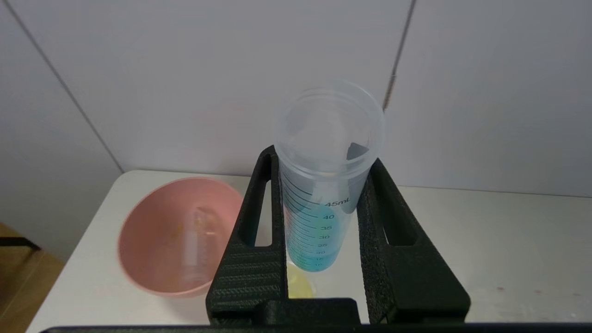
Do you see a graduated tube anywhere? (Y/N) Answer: Y.
